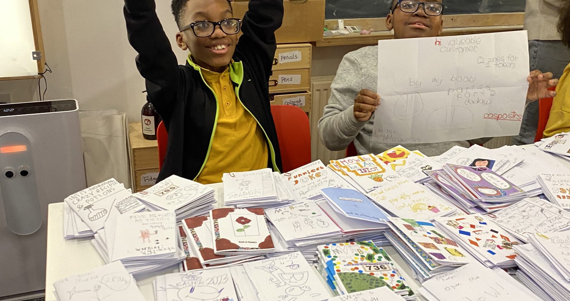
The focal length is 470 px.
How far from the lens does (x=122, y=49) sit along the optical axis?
265cm

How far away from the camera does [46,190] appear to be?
2067 millimetres

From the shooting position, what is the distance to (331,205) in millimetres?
1195

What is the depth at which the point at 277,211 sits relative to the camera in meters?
1.20

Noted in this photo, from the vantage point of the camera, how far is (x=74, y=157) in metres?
2.06

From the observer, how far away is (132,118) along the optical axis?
9.20ft

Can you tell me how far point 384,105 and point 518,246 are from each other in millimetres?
714

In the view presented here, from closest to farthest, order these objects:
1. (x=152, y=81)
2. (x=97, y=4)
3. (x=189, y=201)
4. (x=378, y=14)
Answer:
(x=189, y=201)
(x=152, y=81)
(x=97, y=4)
(x=378, y=14)

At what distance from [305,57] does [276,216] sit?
160 centimetres

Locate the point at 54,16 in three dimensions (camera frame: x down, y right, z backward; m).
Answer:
(-0.71, -1.21, -2.48)

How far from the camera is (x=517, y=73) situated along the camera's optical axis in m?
1.65

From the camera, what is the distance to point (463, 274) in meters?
0.98

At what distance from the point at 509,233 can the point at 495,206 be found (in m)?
0.14

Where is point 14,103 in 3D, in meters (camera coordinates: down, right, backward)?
(-0.20, -1.17, -2.05)

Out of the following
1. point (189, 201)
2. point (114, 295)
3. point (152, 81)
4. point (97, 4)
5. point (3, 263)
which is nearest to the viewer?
point (114, 295)

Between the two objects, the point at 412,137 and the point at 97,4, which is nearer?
the point at 412,137

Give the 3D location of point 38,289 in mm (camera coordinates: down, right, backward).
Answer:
(629, -1118, -2140)

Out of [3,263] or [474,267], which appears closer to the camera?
[474,267]

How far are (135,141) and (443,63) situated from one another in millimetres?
1630

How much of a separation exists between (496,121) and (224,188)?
105 cm

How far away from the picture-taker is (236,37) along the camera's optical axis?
5.41ft

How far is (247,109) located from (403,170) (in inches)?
23.3

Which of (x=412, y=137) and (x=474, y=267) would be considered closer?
(x=474, y=267)
